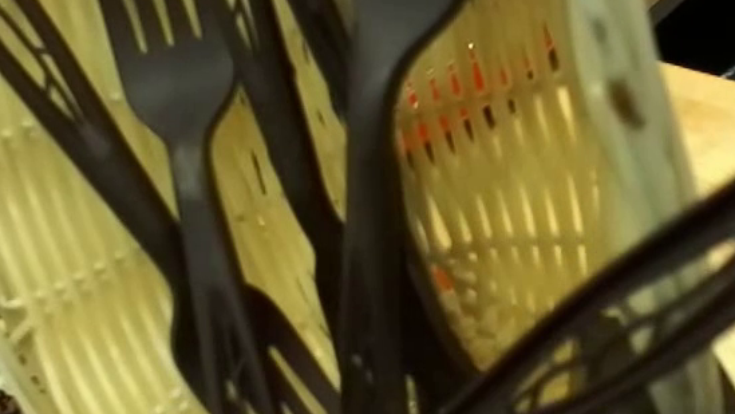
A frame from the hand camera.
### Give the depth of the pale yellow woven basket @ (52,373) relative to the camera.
~221 mm.

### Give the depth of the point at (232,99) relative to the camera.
~205 mm.

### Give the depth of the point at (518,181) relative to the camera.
~184 mm.

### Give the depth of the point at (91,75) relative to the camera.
~217 mm.

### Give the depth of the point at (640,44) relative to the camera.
~109 mm.

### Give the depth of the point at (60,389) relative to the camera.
~221 mm.

